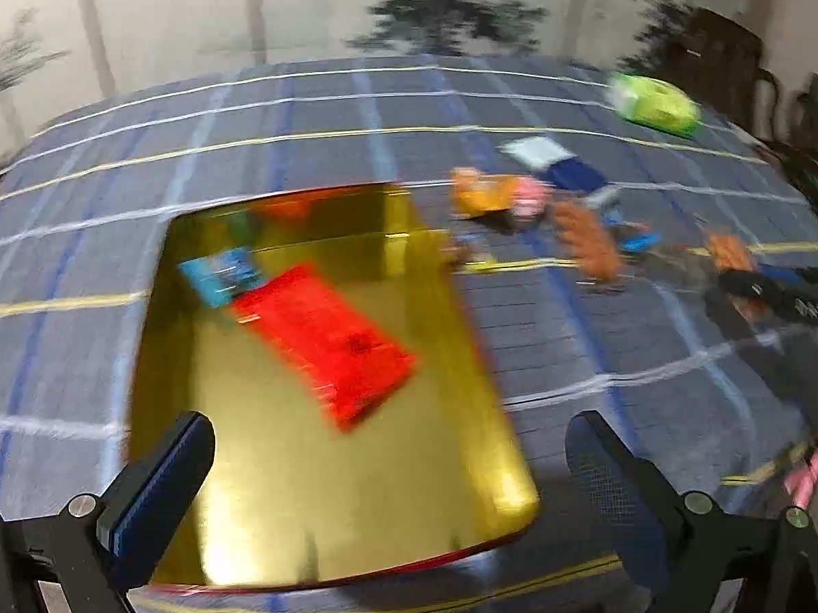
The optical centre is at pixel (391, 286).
> where is the green package relative to the camera? answer as x, y, z in mm, using x right, y down, z forward.
(398, -285, 489)
